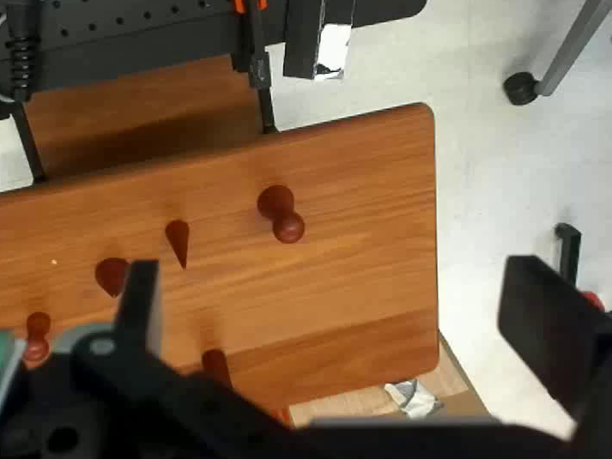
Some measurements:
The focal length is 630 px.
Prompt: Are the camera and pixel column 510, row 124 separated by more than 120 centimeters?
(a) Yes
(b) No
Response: (a)

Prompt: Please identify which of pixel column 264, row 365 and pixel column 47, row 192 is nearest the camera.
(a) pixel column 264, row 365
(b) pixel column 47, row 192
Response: (b)

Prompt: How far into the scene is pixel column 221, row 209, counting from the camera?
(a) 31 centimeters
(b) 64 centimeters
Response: (b)

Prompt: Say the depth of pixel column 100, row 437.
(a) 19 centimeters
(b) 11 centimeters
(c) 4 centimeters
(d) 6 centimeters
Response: (b)

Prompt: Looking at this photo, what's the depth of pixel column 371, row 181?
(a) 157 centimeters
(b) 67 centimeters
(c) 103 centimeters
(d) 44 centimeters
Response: (b)

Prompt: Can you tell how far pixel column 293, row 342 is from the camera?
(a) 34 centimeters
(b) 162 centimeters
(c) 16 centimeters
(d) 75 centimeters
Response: (d)

